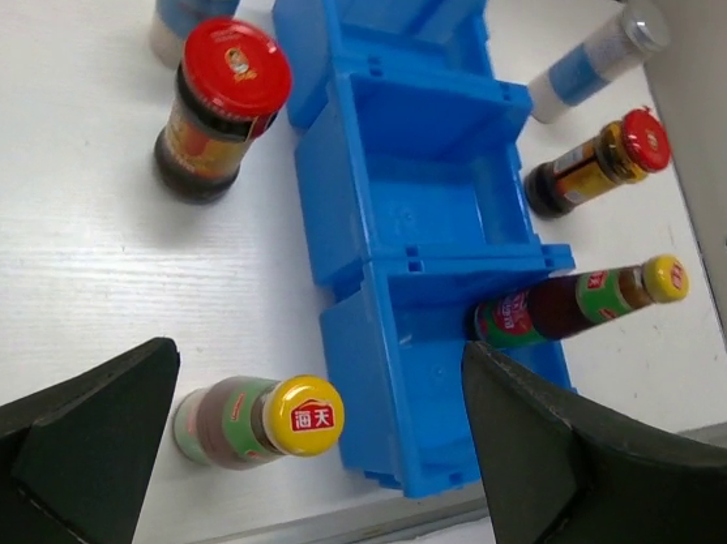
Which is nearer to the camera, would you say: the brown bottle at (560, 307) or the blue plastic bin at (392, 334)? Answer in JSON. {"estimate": "blue plastic bin"}
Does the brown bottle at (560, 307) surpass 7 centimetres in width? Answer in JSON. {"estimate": false}
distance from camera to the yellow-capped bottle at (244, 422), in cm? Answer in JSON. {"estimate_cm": 23}
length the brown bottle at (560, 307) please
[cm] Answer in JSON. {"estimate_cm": 19}
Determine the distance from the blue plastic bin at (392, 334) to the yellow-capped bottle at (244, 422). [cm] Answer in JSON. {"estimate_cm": 13}
